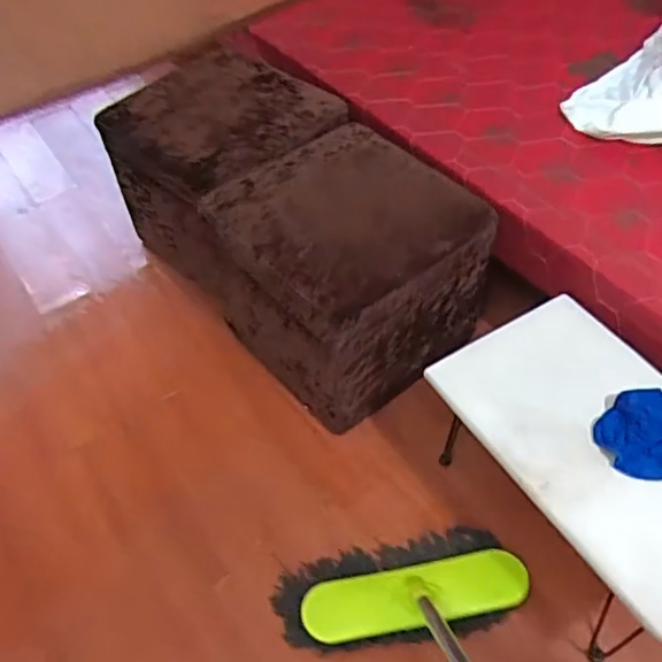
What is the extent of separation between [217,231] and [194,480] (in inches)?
18.46

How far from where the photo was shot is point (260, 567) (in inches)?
46.69

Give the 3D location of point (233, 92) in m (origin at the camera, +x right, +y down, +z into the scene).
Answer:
(-0.199, -0.489, 1.352)

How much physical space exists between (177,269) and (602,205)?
97.2 cm

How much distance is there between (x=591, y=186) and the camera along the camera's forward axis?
1.160 m

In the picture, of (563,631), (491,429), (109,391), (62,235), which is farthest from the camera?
(62,235)

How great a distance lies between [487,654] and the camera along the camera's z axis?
107.3cm

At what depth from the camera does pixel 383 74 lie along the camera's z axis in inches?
54.68

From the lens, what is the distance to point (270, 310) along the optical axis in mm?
1211

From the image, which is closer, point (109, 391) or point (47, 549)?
point (47, 549)

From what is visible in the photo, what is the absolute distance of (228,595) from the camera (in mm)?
1159

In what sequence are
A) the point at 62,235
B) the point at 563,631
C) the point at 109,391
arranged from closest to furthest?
the point at 563,631, the point at 109,391, the point at 62,235

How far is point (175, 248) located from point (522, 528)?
937 millimetres

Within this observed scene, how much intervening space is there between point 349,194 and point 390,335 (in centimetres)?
25.7

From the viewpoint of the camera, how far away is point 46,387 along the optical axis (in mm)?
1417

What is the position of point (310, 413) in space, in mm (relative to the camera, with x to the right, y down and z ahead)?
(-40, 165, 1325)

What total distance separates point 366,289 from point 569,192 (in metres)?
0.412

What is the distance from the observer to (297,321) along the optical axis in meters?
1.147

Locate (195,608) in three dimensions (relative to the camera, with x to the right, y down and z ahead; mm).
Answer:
(-232, 478, 1136)

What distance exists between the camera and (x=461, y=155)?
4.133ft

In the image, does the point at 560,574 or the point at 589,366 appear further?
the point at 560,574

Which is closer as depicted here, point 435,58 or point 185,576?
point 185,576

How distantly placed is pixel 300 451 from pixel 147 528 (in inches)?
12.38
